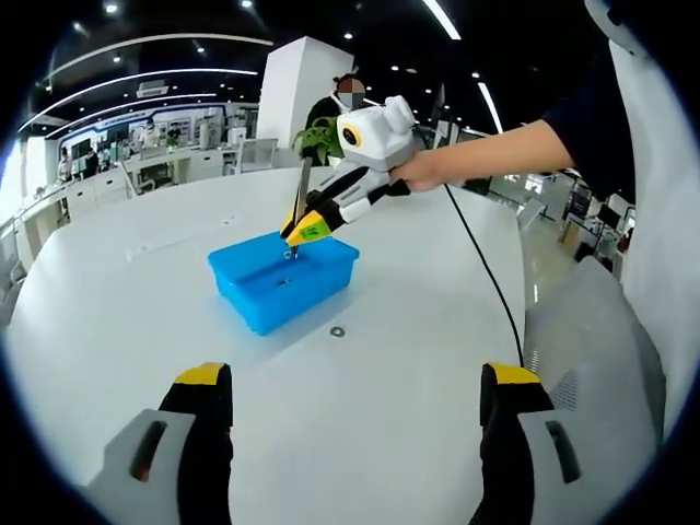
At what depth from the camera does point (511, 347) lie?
0.819ft

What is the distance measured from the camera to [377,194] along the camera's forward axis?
0.25 metres

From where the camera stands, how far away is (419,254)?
45.5 cm

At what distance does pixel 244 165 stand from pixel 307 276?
8.190 ft

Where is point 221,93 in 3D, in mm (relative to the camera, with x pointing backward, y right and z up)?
(-3716, -3201, 4102)

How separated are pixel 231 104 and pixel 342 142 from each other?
6051 millimetres

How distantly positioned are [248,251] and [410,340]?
0.786ft

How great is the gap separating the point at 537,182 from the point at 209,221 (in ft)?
21.53

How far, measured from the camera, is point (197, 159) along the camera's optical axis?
189.9cm

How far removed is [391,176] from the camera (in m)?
0.26

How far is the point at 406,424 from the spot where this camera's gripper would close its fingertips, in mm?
100

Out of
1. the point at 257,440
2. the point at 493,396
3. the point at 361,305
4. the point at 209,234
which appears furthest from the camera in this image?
the point at 209,234

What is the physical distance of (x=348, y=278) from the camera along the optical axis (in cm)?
31.7

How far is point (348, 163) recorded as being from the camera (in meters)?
0.28

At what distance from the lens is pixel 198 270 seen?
0.967 ft

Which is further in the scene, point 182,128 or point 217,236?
point 182,128

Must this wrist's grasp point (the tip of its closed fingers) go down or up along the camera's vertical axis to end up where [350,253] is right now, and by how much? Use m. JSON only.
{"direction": "up", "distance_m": 0.073}

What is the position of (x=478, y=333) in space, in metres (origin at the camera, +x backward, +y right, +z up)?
(-0.272, 0.168, -0.094)

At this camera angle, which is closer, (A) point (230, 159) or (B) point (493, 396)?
(B) point (493, 396)

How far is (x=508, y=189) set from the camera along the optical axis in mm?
4843

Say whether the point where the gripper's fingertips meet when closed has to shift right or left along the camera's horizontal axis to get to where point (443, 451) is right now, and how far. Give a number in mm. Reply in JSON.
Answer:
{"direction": "right", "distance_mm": 71}

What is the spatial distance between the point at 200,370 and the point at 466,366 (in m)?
0.25

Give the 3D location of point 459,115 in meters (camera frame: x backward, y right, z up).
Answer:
(-4.268, 2.514, 3.552)

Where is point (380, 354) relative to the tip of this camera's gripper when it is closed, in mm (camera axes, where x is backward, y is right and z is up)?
(-113, 23, -37)

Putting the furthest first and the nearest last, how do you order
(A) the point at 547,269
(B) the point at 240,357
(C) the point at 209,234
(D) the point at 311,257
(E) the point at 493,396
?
(A) the point at 547,269 > (C) the point at 209,234 > (D) the point at 311,257 > (B) the point at 240,357 > (E) the point at 493,396

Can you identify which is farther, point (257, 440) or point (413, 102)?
point (413, 102)

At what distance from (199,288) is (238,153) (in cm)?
236.3
